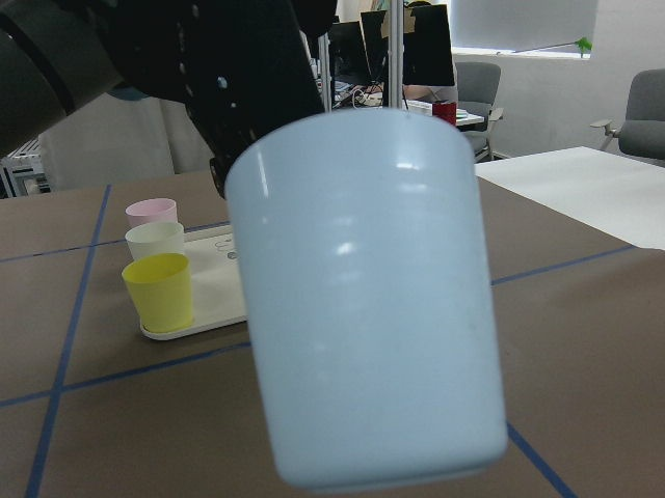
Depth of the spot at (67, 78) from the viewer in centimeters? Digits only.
30.6
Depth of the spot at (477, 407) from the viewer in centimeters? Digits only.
12.5
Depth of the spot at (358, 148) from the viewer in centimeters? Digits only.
13.1
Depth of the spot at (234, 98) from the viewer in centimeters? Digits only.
20.7
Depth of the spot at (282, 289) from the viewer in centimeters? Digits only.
13.1
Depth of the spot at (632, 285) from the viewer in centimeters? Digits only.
62.9
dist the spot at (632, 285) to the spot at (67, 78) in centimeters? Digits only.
66.7
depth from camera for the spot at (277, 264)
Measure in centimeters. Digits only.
13.2
